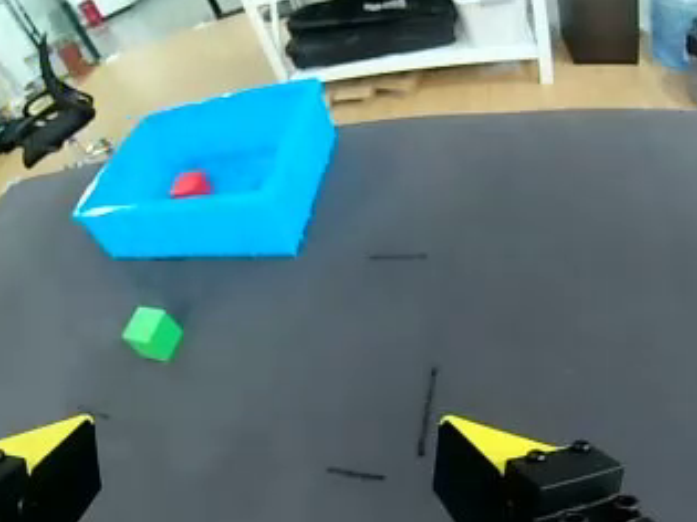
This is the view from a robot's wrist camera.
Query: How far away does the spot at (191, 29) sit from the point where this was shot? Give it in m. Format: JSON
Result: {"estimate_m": 3.40}
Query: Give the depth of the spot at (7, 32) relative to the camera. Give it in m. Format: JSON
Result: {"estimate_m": 3.16}
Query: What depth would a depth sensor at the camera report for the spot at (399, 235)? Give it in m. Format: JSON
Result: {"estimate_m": 0.37}
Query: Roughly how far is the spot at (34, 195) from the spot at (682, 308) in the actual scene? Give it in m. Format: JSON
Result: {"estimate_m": 0.85}
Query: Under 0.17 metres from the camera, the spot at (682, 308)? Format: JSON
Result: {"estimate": false}
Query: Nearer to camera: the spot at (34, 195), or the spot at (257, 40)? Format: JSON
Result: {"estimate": "spot at (34, 195)"}
